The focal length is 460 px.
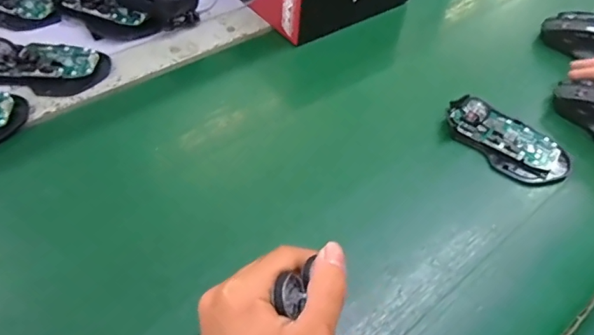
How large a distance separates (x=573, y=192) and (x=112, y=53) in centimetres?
46.2

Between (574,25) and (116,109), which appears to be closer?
(116,109)

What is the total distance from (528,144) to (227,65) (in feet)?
1.015

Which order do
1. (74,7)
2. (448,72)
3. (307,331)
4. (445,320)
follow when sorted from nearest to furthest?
(307,331) < (445,320) < (74,7) < (448,72)

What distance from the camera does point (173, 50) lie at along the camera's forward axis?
484 mm

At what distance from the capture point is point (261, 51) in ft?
1.631

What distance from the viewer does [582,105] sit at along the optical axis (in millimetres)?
449

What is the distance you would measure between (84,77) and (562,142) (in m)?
0.466

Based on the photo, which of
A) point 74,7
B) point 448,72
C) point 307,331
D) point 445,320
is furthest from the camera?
point 448,72

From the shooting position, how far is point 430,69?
23.52 inches

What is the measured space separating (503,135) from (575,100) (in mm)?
91

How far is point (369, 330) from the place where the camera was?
31.3 centimetres

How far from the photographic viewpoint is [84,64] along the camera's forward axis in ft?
1.442

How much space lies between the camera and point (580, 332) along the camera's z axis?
1.068 ft

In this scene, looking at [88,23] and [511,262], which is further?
[88,23]

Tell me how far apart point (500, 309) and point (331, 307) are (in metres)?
0.161

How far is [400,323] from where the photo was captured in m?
0.319

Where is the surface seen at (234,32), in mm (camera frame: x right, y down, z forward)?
(-71, -152, 510)

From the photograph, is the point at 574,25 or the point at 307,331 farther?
the point at 574,25

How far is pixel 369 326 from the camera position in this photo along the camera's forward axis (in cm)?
31.4

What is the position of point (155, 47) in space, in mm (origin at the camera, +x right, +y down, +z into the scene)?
(-151, -128, 479)

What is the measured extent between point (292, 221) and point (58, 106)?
25.4 cm

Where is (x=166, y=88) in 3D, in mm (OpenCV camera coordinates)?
(-135, -81, 468)
